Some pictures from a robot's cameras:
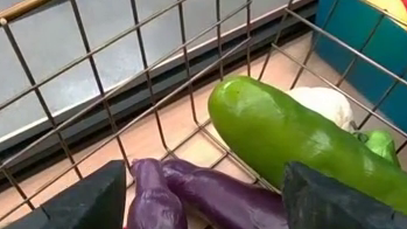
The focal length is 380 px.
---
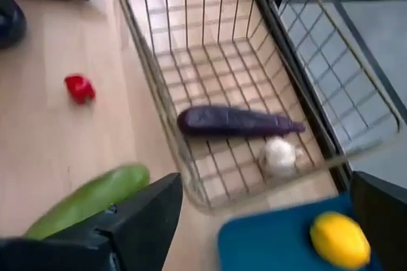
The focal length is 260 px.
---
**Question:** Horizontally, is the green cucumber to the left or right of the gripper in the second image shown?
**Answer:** left

